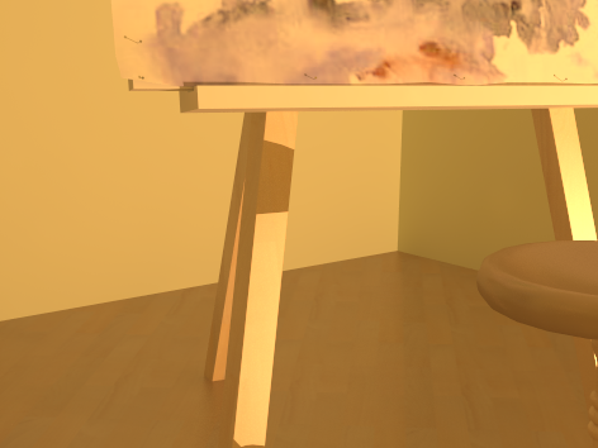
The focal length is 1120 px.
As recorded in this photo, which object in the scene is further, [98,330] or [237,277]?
[98,330]

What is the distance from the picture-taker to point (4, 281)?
10.0 ft

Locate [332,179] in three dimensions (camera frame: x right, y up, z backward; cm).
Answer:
(11, 15, -375)

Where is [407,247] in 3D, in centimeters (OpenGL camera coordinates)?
(38, -8, -396)

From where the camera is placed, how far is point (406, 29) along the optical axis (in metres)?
1.63

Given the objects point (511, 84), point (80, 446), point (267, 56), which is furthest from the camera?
point (80, 446)

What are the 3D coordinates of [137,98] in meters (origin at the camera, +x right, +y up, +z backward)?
(-0.45, 0.35, -3.22)

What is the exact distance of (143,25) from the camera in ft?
4.81

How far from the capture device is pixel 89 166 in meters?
3.16

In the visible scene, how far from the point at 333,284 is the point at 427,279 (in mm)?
314

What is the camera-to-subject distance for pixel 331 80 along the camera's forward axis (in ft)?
5.14

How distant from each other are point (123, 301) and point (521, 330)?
1.13m

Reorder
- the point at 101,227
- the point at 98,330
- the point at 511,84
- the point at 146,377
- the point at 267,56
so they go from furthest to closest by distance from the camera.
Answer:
the point at 101,227 → the point at 98,330 → the point at 146,377 → the point at 511,84 → the point at 267,56

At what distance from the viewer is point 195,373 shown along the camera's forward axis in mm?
2643

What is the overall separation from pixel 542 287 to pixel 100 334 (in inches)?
74.6

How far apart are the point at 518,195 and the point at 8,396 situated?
5.77ft

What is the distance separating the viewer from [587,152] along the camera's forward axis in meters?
3.33

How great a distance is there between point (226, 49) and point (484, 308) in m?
1.91

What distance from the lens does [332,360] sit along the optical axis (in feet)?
9.02

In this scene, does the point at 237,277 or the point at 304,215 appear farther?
the point at 304,215

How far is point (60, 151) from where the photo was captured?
309 cm

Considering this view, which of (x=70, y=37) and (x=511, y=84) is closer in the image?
(x=511, y=84)

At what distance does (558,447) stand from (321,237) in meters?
1.66
